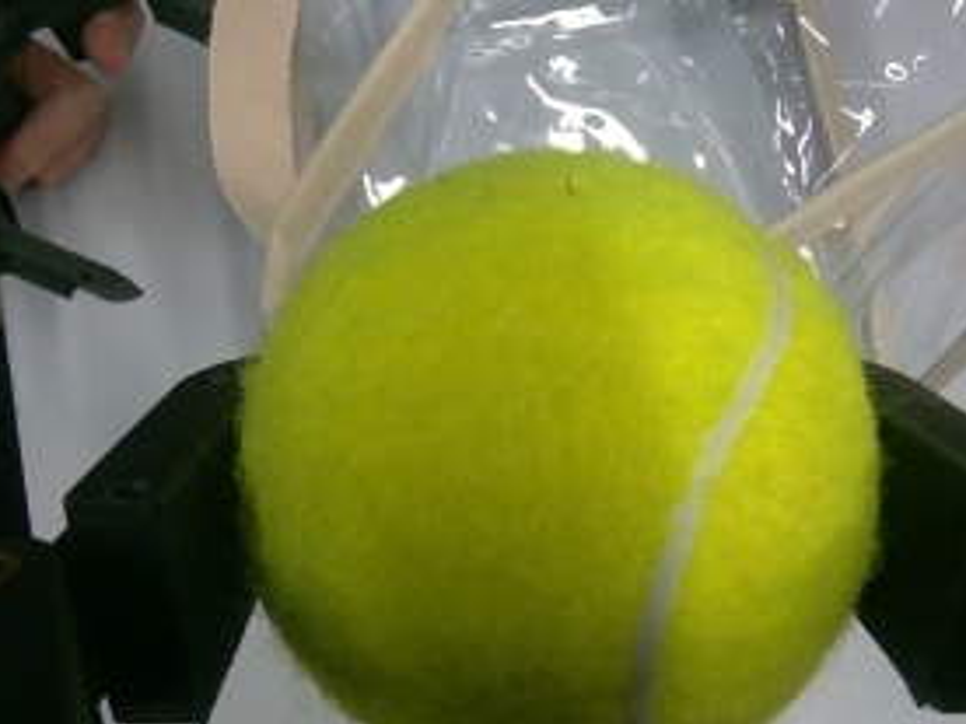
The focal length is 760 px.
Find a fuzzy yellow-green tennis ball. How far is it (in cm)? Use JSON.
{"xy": [554, 463], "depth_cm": 6.4}
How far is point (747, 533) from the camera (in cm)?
6.5
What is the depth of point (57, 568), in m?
0.070
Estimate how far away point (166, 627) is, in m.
0.073
